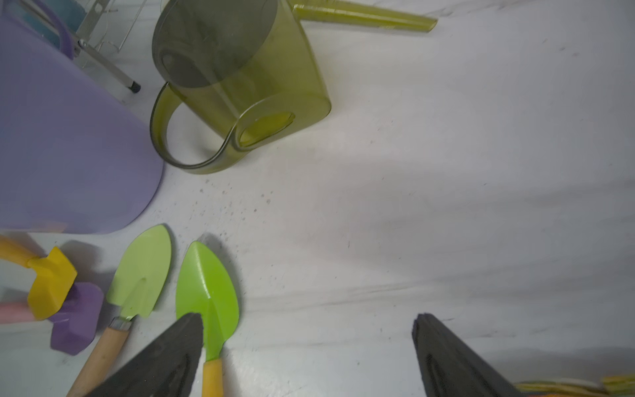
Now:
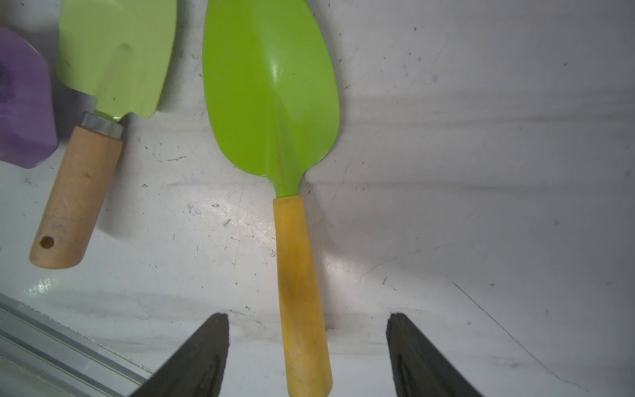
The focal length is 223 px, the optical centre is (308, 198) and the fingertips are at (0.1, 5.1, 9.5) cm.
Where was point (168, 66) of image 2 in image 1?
[162, 287]
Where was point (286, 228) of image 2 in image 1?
[205, 383]
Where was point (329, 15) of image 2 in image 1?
[236, 261]
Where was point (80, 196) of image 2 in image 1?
[96, 371]
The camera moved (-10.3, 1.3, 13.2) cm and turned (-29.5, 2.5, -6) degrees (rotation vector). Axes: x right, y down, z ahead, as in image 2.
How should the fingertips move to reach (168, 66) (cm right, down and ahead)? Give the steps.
Match in image 1: (162, 287)
Lens distortion: small, but non-square pixels can throw off triangulation
Estimated depth ≈ 13.1 cm
Right of the camera ≈ -8.2 cm
Down from the camera ≈ -7.3 cm
From the fingertips = (right, down, depth) - fingertips = (-8.2, -7.3, 13.1) - (0.1, 5.1, 9.5) = (-8.3, -12.4, 3.6) cm
Would the fingertips close on that exact spot? no
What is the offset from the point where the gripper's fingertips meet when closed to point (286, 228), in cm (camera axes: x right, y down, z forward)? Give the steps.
Match in image 1: (205, 383)
Lens distortion: small
Corrected for the turn = (205, 383) rotated by (29.5, -2.5, 6) degrees = (206, 231)
Parallax in x = 206 - 286 = -80 px
Pixels from centre = 206 - 308 = -102 px
Depth = (focal length · move right - pixels from centre · move ahead) / parallax = (223 · (-10.3) - (-102) · 13.2) / (-80) = (-2296.9 - (-1346.4)) / (-80) = -950.5 / (-80) = 11.9 cm
Right of the camera = (x - centre x) · depth / focal length = (286 - 308) · 11.9 / 223 = -1.2 cm
Down from the camera = (y - centre y) · depth / focal length = (228 - 198) · 11.9 / 223 = 1.6 cm
From the fingertips = (right, down, depth) - fingertips = (-1.2, 1.6, 11.9) - (0.1, 5.1, 9.5) = (-1.3, -3.5, 2.4) cm
Would the fingertips close on that exact spot? no
